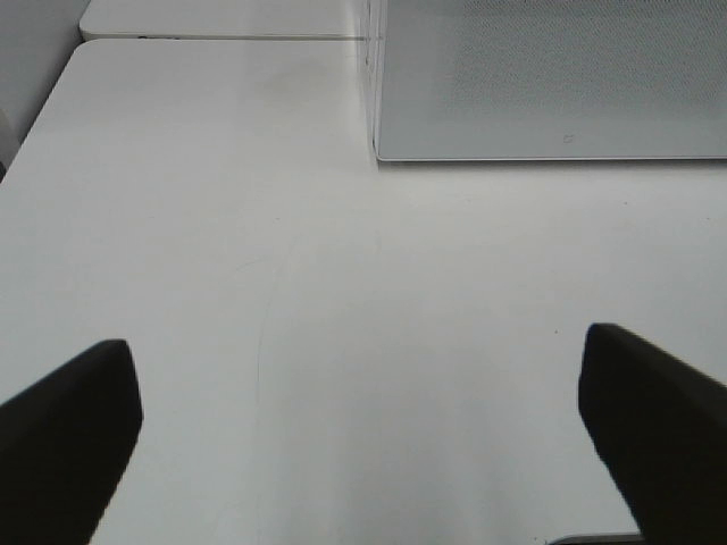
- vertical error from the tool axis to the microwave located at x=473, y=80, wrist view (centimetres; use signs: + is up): 3.6
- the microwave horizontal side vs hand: right
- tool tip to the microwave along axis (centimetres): 38.9
